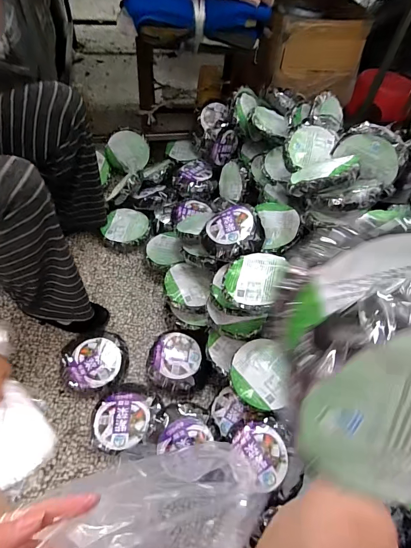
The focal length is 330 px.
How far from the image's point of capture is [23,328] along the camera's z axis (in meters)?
0.882

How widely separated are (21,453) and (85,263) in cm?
52.9

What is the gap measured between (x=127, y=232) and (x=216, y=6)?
0.709 meters

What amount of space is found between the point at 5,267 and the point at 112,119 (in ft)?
3.826

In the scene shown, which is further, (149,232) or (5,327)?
(149,232)

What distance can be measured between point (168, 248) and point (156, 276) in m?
0.094

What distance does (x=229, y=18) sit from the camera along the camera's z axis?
38.38 inches

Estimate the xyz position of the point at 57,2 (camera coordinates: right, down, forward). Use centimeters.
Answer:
(-69.4, -127.4, 155.3)

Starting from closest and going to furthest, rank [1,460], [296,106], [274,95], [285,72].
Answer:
[1,460], [296,106], [274,95], [285,72]

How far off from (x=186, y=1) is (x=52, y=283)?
0.873 metres

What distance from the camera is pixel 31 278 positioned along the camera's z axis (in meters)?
0.700

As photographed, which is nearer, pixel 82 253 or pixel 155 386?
pixel 155 386

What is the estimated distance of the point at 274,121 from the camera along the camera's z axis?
1037mm

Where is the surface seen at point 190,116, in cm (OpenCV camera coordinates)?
(-6.5, -69.7, 146.7)

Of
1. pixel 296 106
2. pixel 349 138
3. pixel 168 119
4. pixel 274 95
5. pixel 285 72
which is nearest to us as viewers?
pixel 349 138

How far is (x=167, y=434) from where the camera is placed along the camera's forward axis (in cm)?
68.6

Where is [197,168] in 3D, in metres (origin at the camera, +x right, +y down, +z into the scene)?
(-0.029, -0.375, 1.177)

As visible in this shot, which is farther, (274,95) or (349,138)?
(274,95)

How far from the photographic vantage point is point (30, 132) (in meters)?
0.747

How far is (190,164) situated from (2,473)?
3.369 ft

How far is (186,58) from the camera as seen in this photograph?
74.75 inches

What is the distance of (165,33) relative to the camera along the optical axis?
988 millimetres

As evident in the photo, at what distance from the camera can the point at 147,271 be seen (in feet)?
3.355
